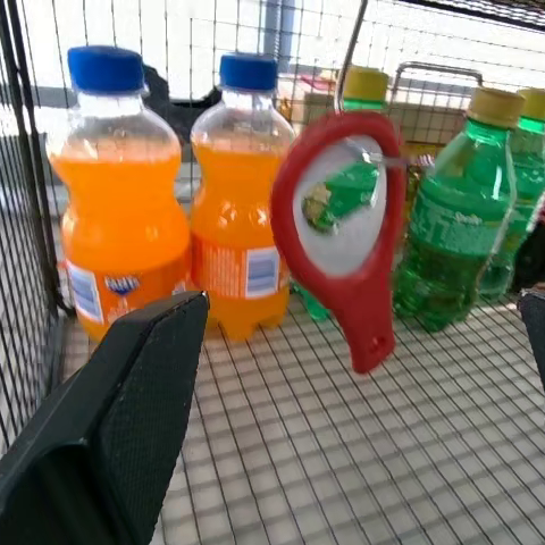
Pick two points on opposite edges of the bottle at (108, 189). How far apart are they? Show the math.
Actual span ~ 5.0 cm
Endpoints: (70, 196), (173, 179)
Apparent span = sqrt((173 - 70)**2 + (196 - 179)**2) = 104 px
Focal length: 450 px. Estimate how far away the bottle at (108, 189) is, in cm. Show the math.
Depth = focal length * actual span / apparent span = 450 * 5.0 / 104 = 21.6 cm
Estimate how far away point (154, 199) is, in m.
0.231
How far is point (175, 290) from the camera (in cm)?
26.5
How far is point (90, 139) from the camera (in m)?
0.206
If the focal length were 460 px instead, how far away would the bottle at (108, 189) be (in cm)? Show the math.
Depth = focal length * actual span / apparent span = 460 * 5.0 / 104 = 22.1 cm
